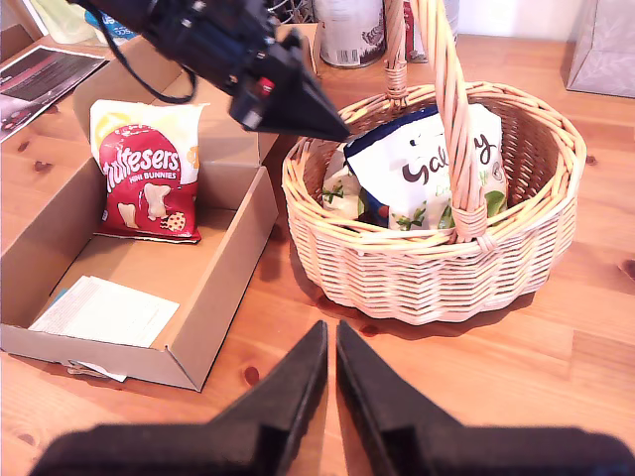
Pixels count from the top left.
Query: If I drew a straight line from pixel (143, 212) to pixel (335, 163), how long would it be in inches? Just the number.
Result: 8.3
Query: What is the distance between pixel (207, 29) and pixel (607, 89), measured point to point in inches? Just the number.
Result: 19.0
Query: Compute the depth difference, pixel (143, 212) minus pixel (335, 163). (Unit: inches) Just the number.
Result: 3.0
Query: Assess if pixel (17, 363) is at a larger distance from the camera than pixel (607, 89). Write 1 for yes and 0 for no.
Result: 0
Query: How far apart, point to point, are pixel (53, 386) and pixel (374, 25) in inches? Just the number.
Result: 22.5
